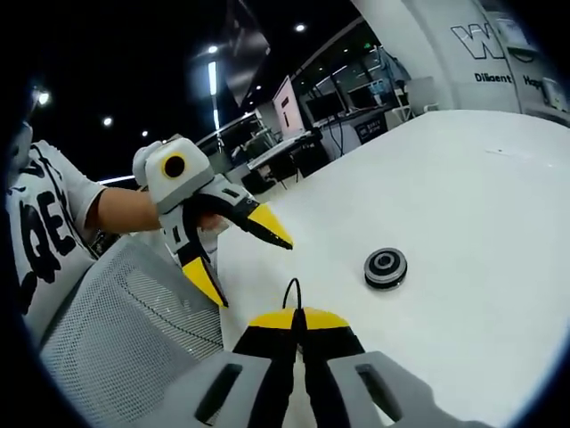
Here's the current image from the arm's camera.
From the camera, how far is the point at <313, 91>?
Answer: 391.2cm.
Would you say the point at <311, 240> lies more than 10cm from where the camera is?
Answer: Yes.
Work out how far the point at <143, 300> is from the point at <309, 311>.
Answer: 21.2cm.
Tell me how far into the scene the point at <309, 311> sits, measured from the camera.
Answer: 9.9cm.
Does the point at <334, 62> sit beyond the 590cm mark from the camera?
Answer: No.
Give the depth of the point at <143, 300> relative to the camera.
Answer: 16.4cm.
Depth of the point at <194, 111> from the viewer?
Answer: 334.7cm.
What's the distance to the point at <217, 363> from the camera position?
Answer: 4.7cm.
